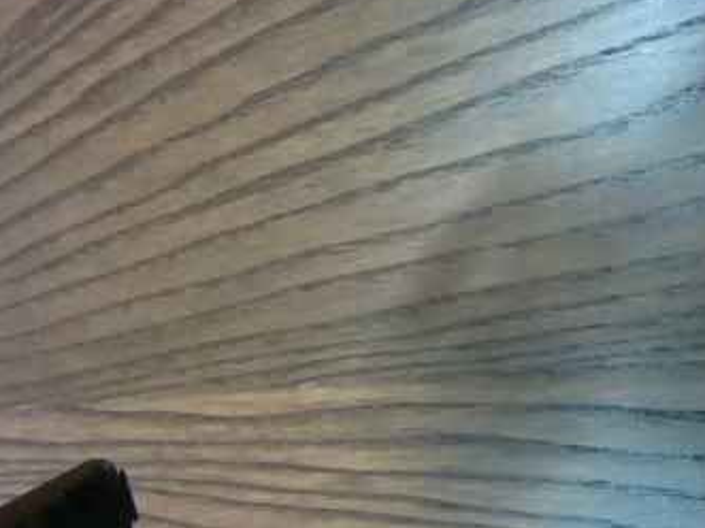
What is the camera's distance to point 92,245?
0.670 feet

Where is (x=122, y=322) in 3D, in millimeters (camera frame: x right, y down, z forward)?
(-64, 16, 207)

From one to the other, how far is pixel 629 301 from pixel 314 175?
7.4 centimetres

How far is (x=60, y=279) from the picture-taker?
216mm

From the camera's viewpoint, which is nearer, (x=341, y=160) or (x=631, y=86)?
(x=631, y=86)

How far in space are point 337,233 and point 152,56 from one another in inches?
2.51

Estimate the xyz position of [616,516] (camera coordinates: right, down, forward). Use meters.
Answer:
(0.057, 0.054, 0.143)

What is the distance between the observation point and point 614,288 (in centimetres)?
13.0

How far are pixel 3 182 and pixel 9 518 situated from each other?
16.0cm

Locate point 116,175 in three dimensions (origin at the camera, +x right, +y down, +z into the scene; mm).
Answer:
(-61, -23, 192)

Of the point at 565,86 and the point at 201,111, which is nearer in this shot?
the point at 565,86

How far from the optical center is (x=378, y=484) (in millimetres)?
174

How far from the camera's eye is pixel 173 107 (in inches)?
6.89

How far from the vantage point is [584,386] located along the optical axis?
0.139 metres

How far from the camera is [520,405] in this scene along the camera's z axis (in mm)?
148

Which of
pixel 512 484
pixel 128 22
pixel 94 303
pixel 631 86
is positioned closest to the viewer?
pixel 631 86

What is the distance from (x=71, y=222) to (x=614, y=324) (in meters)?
0.151

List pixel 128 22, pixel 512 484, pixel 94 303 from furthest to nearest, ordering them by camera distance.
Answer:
pixel 94 303 → pixel 128 22 → pixel 512 484

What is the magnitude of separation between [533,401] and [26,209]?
15.6 centimetres

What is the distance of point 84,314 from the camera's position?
0.215 m

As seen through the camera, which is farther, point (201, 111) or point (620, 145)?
point (201, 111)

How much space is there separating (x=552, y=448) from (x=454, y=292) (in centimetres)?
4.0

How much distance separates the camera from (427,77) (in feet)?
0.454
